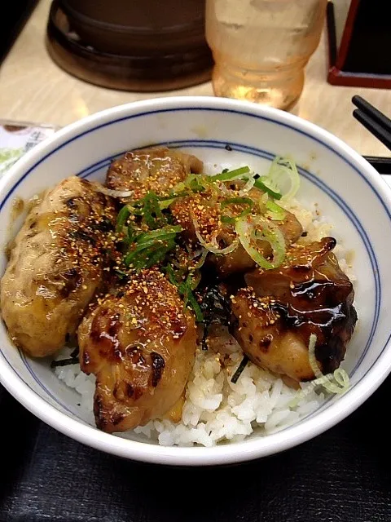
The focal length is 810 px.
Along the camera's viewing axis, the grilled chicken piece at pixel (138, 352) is 27.9 cm out.
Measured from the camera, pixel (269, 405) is 30.3 cm away.
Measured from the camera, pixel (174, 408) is 29.1 cm away.
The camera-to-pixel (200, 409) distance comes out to 30.3 cm.
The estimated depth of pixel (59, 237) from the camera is 30.7 cm.
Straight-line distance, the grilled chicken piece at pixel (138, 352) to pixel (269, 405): 5.7 cm.
